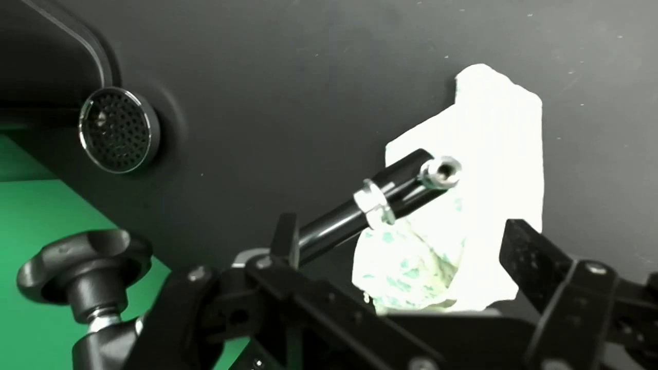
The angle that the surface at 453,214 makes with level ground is 20 degrees.
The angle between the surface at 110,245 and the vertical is 14 degrees.
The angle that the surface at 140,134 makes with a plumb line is 85 degrees.
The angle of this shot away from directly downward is 18 degrees.
